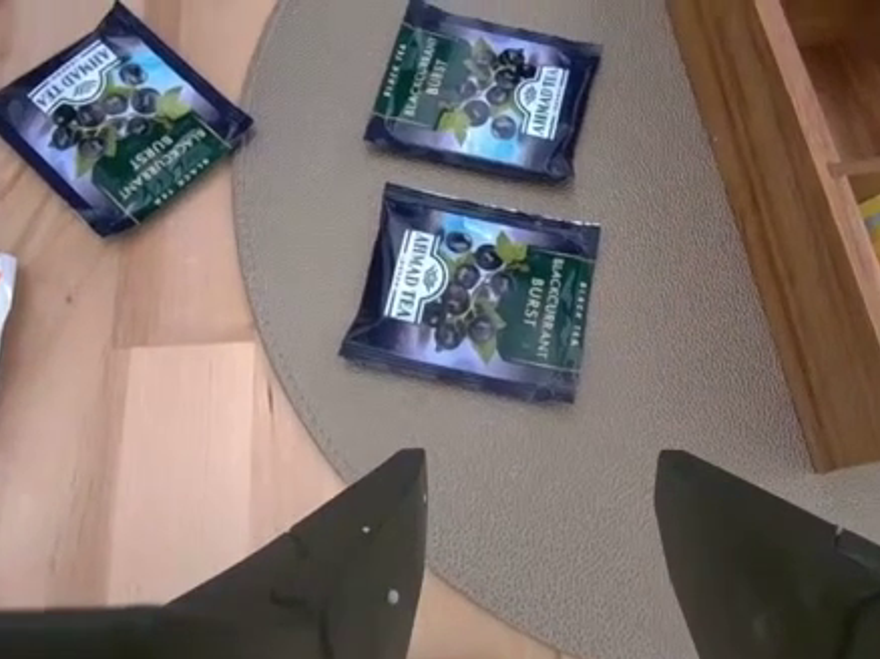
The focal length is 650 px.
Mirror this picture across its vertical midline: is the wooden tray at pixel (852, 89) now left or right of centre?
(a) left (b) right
(a)
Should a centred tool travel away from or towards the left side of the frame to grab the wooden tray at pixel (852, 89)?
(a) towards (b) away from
(b)
